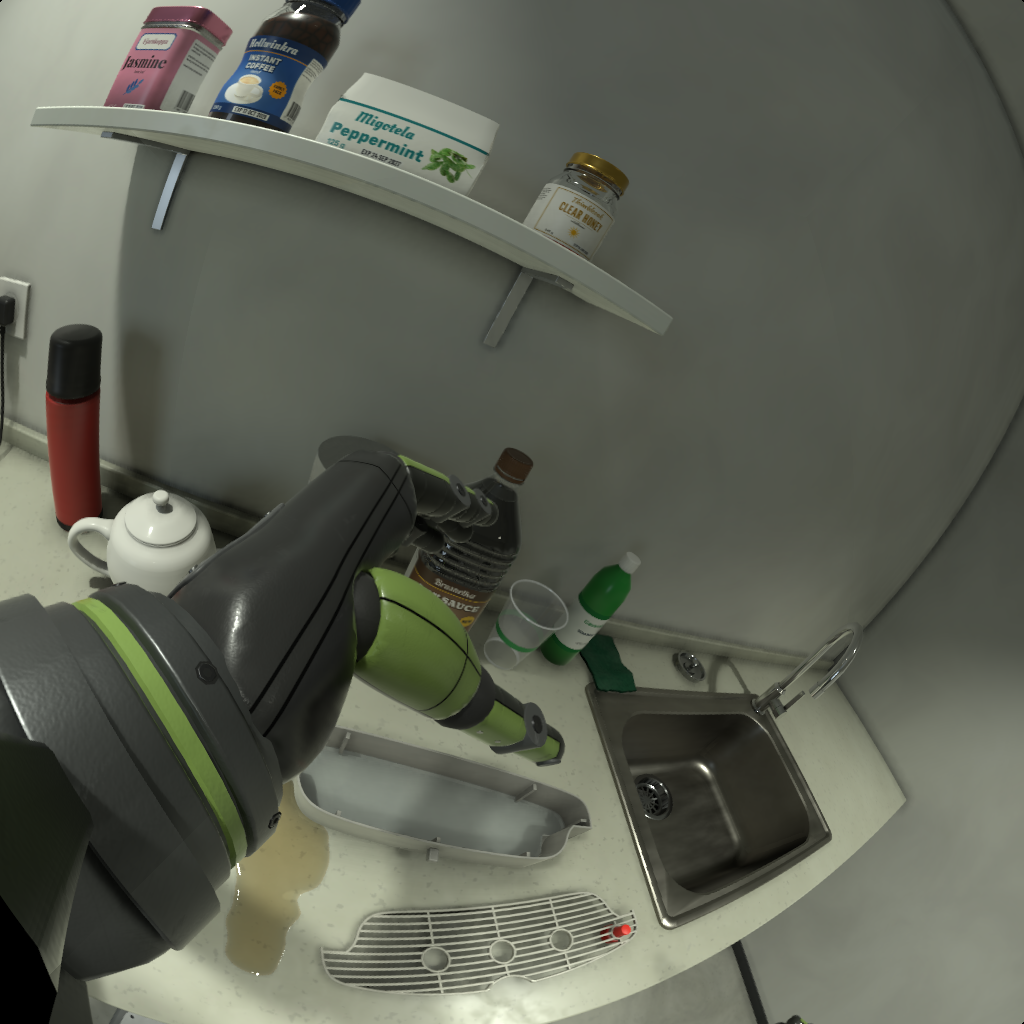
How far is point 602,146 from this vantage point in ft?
1.170

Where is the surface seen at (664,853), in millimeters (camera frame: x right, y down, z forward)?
(290, 650, 615)

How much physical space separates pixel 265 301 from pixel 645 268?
0.444 meters

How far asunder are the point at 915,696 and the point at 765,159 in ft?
5.083

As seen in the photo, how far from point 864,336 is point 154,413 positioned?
3.598ft

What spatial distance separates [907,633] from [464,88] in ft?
5.837

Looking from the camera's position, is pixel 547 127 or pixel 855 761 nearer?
pixel 547 127

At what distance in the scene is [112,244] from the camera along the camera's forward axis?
0.295m

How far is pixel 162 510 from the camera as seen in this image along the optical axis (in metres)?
0.352

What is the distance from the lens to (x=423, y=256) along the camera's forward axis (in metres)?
0.408

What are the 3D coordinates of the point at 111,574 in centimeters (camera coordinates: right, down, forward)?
(-42.6, 6.7, 32.2)

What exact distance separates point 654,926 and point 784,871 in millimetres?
322

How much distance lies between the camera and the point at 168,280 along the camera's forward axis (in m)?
0.348

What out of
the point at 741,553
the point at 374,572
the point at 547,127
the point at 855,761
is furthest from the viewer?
the point at 855,761

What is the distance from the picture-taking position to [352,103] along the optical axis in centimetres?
21.6

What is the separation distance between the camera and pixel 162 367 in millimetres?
403

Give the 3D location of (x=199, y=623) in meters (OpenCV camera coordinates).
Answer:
(-0.056, 0.020, 0.062)

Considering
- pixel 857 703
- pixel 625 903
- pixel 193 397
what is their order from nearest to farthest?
pixel 625 903 → pixel 193 397 → pixel 857 703

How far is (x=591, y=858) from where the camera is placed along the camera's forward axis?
405 millimetres

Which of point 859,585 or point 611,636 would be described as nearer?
point 611,636

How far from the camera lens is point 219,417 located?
46.0 centimetres

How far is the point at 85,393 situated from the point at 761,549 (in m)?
1.098

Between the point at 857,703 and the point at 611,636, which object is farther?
the point at 857,703
